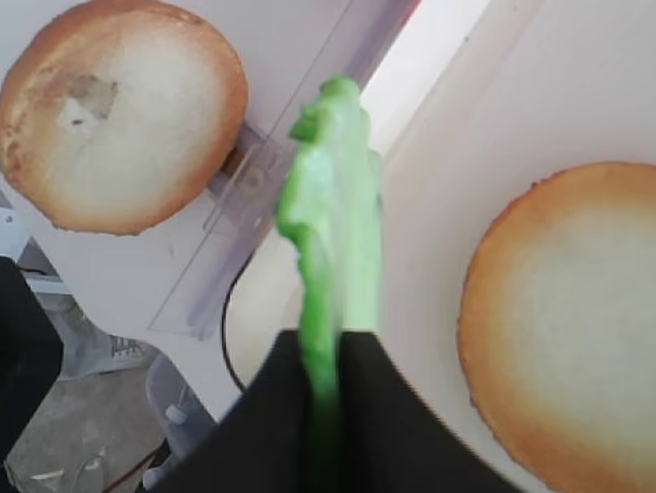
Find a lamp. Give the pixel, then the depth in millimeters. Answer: I can't find the lamp in this picture.
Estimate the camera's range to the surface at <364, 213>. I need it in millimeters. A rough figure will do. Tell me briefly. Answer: The surface at <364, 213> is at a depth of 140 mm.
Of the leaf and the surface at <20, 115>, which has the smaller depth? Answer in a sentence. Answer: Measured from the camera, the closer of the leaf and the surface at <20, 115> is the leaf.
